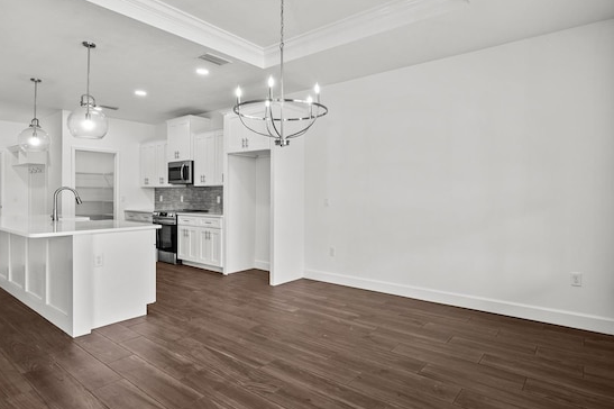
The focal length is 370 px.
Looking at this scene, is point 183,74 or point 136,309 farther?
point 183,74

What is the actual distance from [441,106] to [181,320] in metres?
3.50

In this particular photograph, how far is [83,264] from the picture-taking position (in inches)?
131

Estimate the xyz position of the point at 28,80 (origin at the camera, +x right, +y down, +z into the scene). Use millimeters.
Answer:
(-3719, -1664, 5131)

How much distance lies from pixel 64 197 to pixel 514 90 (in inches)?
291

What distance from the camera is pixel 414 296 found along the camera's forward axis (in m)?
4.19

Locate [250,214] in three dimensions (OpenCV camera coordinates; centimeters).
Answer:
(-90, 15, 600)

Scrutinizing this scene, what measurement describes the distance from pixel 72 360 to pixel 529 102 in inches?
174

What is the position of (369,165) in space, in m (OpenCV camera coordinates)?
(0.80, -0.49, 4.60)

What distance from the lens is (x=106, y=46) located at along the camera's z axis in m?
3.92

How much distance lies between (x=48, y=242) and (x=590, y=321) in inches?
196

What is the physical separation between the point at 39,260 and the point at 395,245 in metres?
3.76

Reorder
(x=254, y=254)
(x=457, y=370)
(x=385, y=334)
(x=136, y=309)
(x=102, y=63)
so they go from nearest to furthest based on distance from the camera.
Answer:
(x=457, y=370), (x=385, y=334), (x=136, y=309), (x=102, y=63), (x=254, y=254)

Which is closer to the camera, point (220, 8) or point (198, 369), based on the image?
point (198, 369)

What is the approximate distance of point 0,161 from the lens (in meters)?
7.70

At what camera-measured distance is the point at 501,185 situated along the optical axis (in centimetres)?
357

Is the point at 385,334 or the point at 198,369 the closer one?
the point at 198,369

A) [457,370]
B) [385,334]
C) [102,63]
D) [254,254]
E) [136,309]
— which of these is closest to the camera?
[457,370]

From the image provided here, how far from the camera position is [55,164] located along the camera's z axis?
7.00 metres

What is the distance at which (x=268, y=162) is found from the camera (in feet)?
19.3

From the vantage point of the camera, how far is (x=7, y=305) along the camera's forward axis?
413 cm

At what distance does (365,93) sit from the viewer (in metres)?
4.61

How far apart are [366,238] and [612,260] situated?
8.10 feet
